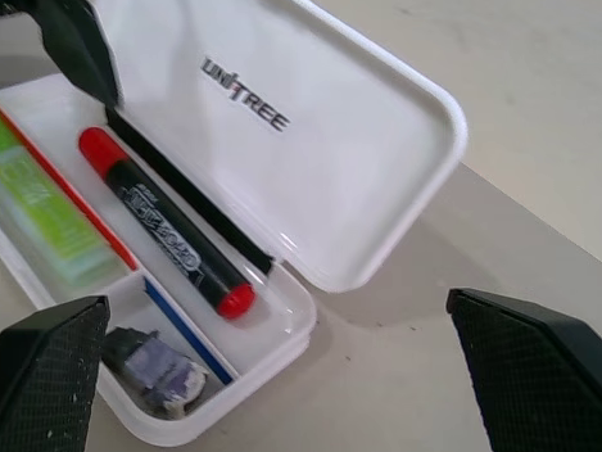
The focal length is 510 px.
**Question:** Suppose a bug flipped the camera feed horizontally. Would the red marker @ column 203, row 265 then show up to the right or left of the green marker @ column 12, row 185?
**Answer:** Left.

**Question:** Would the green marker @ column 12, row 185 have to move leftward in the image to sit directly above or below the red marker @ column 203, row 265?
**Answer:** No.

